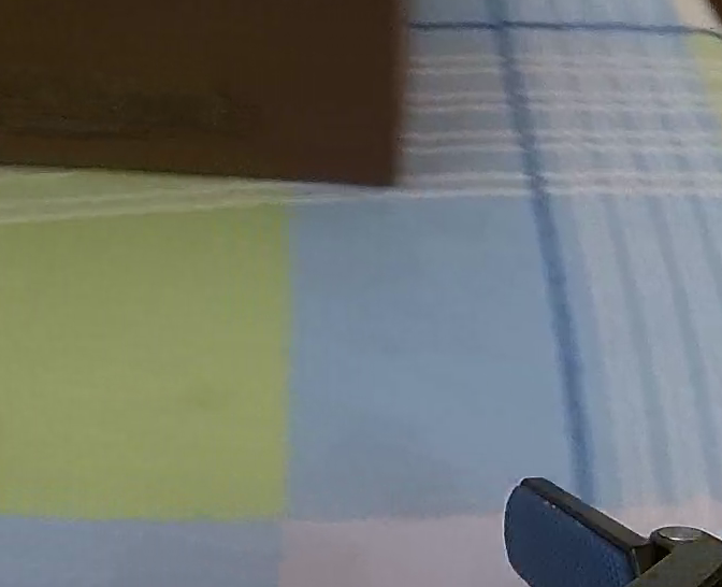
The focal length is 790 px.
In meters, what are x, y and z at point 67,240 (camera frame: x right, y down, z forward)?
(-0.093, -0.017, 0.243)

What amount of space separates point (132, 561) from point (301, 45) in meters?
0.139

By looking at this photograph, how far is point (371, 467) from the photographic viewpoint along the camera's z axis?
203 millimetres

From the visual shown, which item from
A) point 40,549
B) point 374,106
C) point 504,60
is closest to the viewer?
point 40,549

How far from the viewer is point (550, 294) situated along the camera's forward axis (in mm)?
228

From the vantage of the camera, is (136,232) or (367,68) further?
(136,232)

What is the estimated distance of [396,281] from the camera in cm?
23.2

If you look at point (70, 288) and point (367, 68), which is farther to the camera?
point (70, 288)

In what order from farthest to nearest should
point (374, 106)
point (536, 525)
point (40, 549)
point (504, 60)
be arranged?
point (504, 60) → point (374, 106) → point (40, 549) → point (536, 525)

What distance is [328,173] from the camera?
9.69 inches

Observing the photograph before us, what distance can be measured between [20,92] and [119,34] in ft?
0.150

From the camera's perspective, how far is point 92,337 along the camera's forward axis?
22.5 centimetres

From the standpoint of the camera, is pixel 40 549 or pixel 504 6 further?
pixel 504 6

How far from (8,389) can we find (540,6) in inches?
9.18

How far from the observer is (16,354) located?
0.223m

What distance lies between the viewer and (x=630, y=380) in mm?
213

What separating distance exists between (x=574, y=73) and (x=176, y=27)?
14.6cm

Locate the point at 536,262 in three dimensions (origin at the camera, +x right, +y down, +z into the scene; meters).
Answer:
(0.052, -0.009, 0.234)

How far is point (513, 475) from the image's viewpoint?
0.201 meters

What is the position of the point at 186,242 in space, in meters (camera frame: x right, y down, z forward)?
(-0.053, -0.016, 0.242)

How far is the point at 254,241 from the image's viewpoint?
0.241 meters

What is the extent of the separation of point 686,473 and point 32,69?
0.215 metres

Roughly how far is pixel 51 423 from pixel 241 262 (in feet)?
0.239
